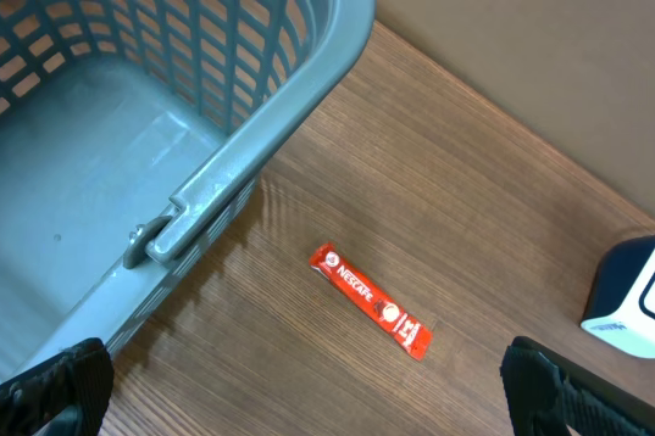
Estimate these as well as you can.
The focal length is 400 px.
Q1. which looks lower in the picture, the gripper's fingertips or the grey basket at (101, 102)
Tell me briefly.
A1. In the picture, the gripper's fingertips appear lower than the grey basket at (101, 102).

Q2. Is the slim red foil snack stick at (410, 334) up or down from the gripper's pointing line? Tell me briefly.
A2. Go down.

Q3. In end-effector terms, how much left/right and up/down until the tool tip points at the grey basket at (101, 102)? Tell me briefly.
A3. Jog 21.9 centimeters left and 0.0 centimeters up.

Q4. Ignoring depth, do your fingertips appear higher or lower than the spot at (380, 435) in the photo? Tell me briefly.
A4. The fingertips are higher in the photo.

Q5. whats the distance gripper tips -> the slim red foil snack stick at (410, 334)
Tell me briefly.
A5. Distance is 35.4 centimeters.

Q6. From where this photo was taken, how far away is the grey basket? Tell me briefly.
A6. 41.6 centimeters or so.

